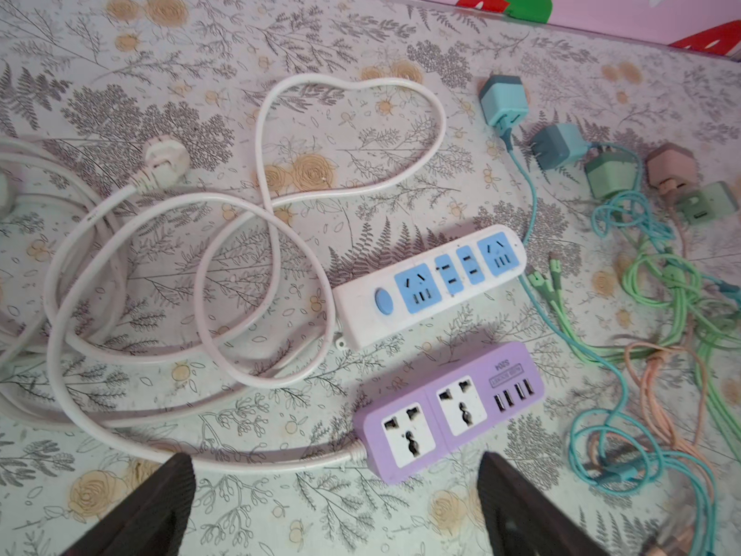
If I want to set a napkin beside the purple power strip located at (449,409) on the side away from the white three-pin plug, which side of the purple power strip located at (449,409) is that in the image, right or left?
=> right
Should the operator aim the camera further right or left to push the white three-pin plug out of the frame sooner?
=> right
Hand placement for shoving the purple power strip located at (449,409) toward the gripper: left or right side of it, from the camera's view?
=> right
